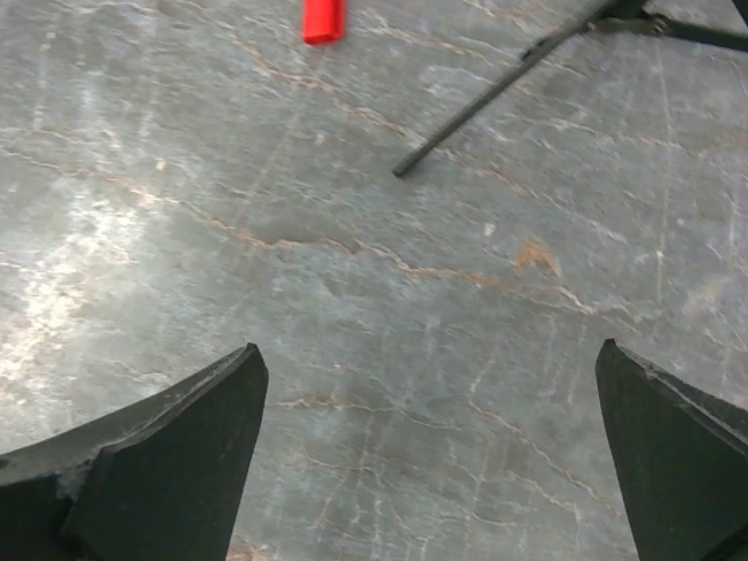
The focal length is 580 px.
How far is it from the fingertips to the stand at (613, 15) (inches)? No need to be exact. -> ~7 inches
